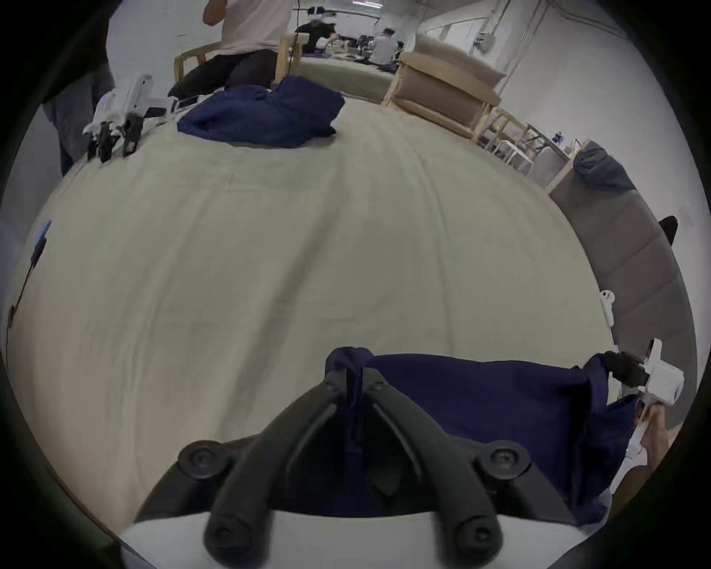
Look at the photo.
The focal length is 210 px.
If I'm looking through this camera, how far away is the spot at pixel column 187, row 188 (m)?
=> around 0.179 meters
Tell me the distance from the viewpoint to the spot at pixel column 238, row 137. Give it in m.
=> around 0.228 meters
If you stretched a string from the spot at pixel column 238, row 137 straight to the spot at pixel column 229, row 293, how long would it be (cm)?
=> around 25.0 centimeters
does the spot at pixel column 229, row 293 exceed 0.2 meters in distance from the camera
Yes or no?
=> no
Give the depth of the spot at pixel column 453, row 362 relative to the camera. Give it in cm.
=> around 14.5 centimeters
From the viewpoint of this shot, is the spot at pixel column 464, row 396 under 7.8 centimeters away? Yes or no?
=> no
